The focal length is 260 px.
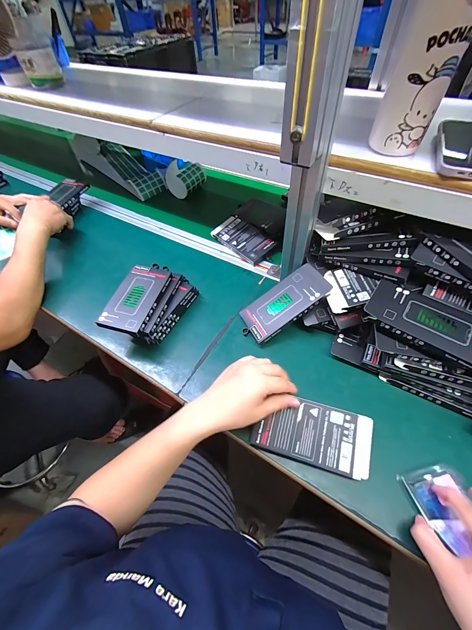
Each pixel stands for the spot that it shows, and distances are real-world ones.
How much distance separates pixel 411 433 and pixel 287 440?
0.579ft

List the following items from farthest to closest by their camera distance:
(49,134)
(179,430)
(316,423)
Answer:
(49,134) → (316,423) → (179,430)

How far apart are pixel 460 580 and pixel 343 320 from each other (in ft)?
0.993

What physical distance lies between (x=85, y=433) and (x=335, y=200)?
0.820m

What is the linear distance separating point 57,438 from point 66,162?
114.7 cm

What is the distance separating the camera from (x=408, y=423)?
1.223 ft

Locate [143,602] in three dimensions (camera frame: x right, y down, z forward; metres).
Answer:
(-0.071, 0.219, 0.202)

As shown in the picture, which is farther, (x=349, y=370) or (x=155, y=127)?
(x=155, y=127)

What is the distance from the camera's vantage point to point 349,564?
38.2 cm

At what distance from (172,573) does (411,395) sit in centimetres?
36.9

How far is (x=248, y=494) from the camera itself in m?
0.867

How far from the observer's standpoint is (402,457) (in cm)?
35.1

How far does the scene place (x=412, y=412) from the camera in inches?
14.82

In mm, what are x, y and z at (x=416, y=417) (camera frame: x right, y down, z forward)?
(255, 145, 373)

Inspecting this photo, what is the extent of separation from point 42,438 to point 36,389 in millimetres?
118

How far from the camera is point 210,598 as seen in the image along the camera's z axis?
219 millimetres

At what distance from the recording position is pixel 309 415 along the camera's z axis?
36.5cm

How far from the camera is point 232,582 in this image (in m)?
0.239

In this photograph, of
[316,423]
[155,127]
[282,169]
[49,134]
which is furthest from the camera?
[49,134]

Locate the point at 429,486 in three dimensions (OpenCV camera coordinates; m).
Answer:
(0.236, 0.208, 0.322)

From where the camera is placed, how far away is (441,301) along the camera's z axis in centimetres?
37.4

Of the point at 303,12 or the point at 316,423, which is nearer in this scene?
the point at 303,12

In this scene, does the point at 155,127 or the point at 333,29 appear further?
the point at 155,127
